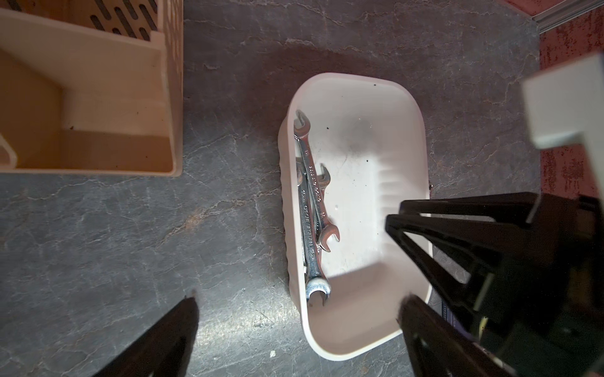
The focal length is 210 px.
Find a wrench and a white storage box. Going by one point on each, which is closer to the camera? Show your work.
Wrench: at (330, 231), depth ≈ 25.0 cm
White storage box: at (368, 134), depth ≈ 28.6 cm
Compare the depths: 25.0 < 28.6
Closer to the camera: wrench
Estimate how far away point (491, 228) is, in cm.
11.6
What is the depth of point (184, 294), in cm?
20.1
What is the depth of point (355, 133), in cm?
27.8
